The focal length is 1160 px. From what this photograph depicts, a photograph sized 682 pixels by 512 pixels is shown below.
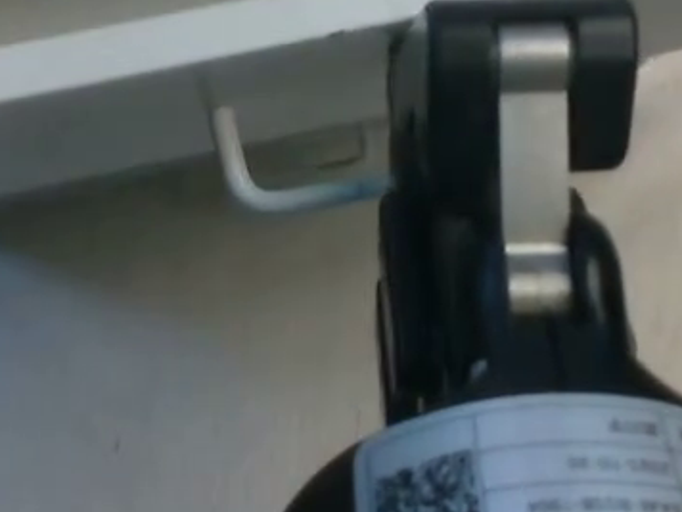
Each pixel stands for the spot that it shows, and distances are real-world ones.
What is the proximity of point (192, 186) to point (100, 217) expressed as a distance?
48 millimetres

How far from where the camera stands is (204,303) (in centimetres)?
56.6

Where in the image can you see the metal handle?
(286, 198)

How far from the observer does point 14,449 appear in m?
0.55

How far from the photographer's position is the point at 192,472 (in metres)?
0.55

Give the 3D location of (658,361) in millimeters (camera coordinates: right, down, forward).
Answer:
(152, 51, 570)

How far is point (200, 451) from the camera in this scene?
1.819 feet

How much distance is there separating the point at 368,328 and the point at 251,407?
6.8 cm

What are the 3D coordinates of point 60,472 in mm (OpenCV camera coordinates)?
(-133, 103, 550)

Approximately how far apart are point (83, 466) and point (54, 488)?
0.02m

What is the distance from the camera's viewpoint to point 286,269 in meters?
0.57

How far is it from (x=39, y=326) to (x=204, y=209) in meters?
0.10

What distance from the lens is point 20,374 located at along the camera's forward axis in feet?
1.83

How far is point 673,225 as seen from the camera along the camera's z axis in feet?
1.90

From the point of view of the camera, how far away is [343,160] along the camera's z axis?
1.811ft
